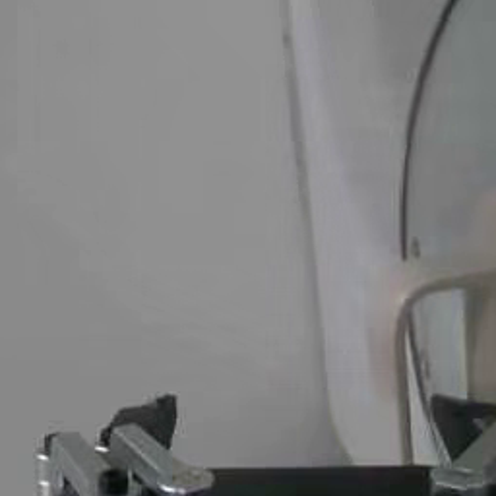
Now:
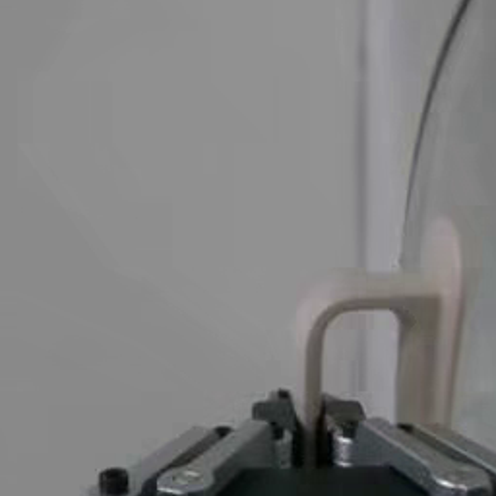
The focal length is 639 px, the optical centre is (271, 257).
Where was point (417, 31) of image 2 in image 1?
[333, 13]
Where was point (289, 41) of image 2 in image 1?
[214, 33]
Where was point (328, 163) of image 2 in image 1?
[266, 151]
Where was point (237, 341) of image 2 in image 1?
[195, 338]
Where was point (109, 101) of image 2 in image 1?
[38, 110]
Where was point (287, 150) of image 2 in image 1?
[224, 142]
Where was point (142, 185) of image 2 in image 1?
[82, 191]
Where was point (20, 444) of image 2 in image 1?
out of view
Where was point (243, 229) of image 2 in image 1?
[188, 225]
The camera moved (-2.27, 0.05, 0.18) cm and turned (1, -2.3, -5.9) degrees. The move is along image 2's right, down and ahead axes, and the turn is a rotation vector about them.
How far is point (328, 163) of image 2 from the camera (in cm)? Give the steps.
In image 1: (266, 151)
Lens distortion: small
With the camera's turn undone = (266, 151) rotated by (-1, 2.3, 5.9) degrees = (302, 164)
Parallax in x = 302 − 328 = -26 px
Pixels from centre = 302 − 271 = 31 px
Depth = (focal length × move right − pixels from centre × move ahead) ÷ parallax = (639 × (-2.27) − 31 × 0.18) ÷ (-26) = (-1450.53 − 5.58) ÷ (-26) = -1456.11 ÷ (-26) = 56.0 cm
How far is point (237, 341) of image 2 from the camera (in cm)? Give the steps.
In image 1: (195, 338)
Lens distortion: small
With the camera's turn undone = (195, 338) rotated by (-1, 2.3, 5.9) degrees = (212, 342)
Parallax in x = 212 − 237 = -25 px
Pixels from centre = 212 − 271 = -59 px
Depth = (focal length × move right − pixels from centre × move ahead) ÷ parallax = (639 × (-2.27) − (-59) × 0.18) ÷ (-25) = (-1450.53 − (-10.62)) ÷ (-25) = -1439.91 ÷ (-25) = 57.6 cm
